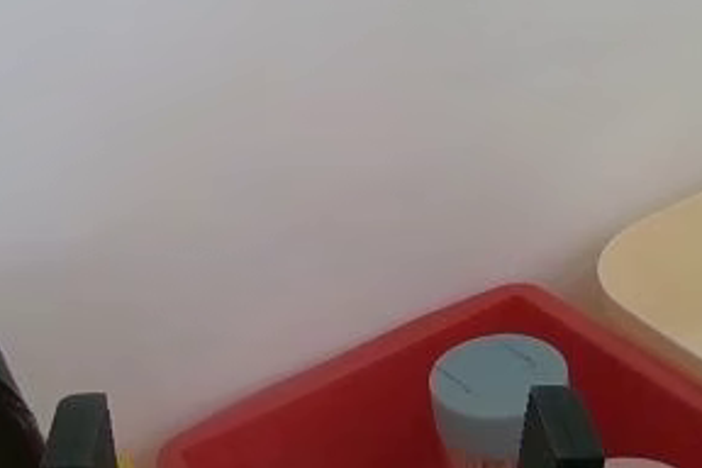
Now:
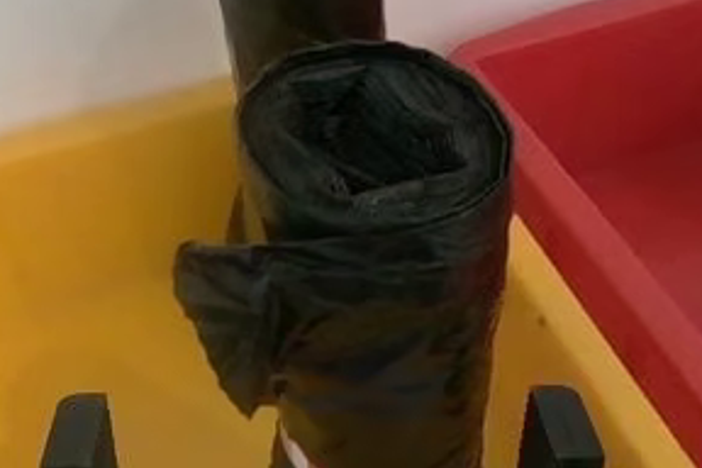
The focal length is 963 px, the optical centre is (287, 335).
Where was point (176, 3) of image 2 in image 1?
out of view
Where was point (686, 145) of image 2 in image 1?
out of view
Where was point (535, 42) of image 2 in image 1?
[230, 427]
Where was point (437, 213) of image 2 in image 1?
out of view
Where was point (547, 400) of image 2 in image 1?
on the gripper
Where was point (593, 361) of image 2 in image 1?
out of view
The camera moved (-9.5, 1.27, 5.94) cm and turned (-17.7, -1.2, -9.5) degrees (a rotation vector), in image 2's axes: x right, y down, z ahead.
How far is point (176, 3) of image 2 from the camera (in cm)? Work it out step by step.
Same point in image 1: out of view, so can't triangulate
Depth ≈ 31.0 cm
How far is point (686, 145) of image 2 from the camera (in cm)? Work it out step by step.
Same point in image 1: out of view, so can't triangulate
Depth ≈ 37.9 cm
